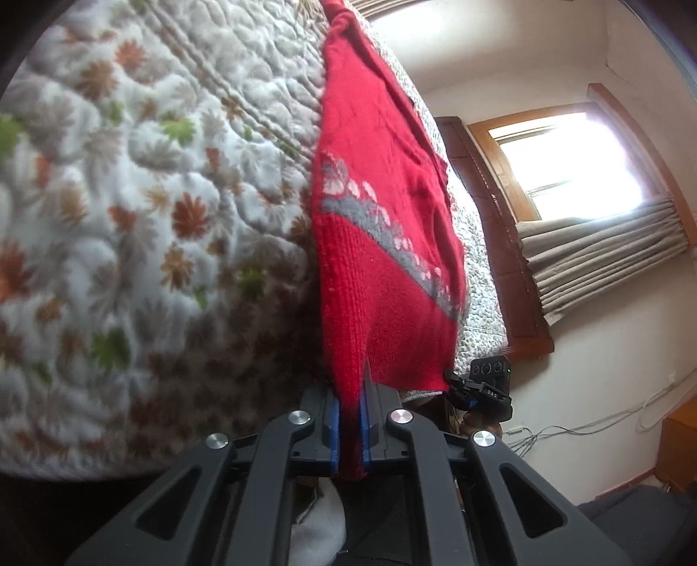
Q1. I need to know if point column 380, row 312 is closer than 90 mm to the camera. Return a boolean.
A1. false

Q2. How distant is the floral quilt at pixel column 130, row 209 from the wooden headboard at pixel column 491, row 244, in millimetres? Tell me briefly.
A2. roughly 1600 mm

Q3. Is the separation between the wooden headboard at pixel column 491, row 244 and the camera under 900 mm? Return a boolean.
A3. false

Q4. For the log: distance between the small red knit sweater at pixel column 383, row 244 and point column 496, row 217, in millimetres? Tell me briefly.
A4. Estimated: 1567 mm.

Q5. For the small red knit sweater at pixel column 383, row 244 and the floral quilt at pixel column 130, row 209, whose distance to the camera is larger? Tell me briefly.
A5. The small red knit sweater, by depth.

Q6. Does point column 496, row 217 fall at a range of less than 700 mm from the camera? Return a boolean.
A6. false

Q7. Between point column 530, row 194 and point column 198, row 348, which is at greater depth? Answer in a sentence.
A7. It's point column 530, row 194.

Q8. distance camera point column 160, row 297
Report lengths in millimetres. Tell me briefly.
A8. 61 mm from the camera.

